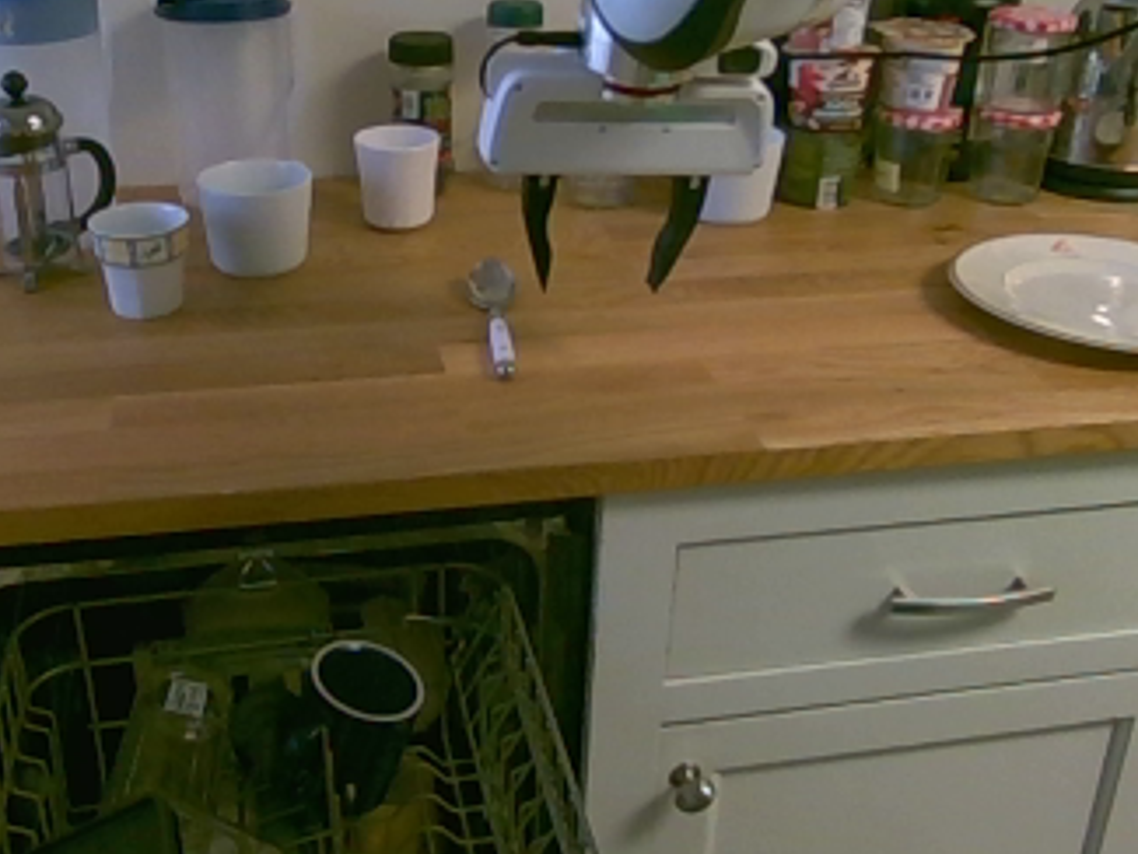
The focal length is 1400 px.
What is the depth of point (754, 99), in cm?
94.2
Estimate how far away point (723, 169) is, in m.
0.977
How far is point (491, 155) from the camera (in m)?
0.951
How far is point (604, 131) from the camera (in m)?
0.950
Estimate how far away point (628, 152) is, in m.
0.961
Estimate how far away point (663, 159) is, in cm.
96.7
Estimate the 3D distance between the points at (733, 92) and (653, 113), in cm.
5.5
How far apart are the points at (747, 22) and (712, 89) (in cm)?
15.8
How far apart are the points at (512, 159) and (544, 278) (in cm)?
10.5
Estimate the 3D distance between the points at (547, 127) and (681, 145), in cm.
9.5
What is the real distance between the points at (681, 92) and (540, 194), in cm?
11.8
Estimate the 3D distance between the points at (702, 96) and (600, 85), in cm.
6.9
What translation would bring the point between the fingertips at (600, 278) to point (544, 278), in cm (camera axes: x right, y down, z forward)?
-4.3, 0.1, -1.8
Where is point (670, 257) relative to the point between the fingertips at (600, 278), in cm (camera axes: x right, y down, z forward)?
4.9, -1.5, -1.6
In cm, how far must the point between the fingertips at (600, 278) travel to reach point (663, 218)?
6.4
